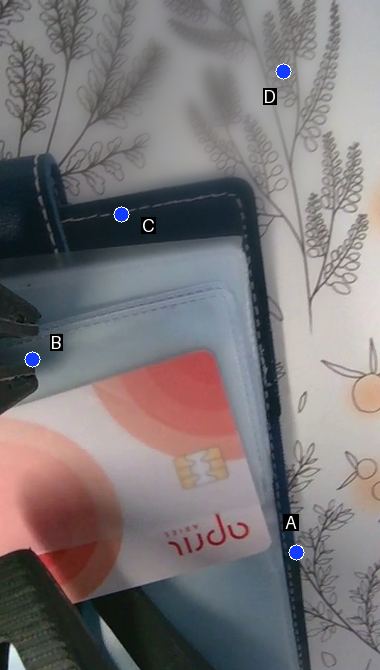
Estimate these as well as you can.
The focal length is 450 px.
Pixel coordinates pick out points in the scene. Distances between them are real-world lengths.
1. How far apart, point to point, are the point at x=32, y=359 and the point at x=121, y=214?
3.9 cm
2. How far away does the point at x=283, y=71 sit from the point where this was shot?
9.8 cm
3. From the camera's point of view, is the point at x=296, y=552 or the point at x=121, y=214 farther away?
The point at x=296, y=552
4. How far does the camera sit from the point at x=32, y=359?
9.8 cm
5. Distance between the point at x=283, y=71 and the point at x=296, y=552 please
12.5 cm
